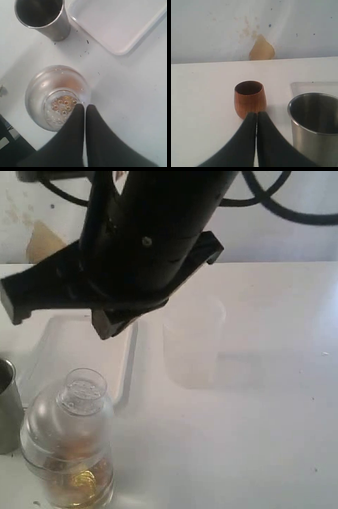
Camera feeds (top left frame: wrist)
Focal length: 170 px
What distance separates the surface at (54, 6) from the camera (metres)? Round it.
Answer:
approx. 0.34 m
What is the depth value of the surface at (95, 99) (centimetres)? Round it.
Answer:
approx. 38 cm
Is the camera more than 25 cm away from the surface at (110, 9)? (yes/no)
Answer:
yes
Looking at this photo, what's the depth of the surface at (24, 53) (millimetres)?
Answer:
approx. 415 mm
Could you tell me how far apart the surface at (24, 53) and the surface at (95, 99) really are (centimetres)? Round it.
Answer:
approx. 20 cm
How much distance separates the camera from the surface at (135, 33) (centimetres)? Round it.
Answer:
approx. 37 cm
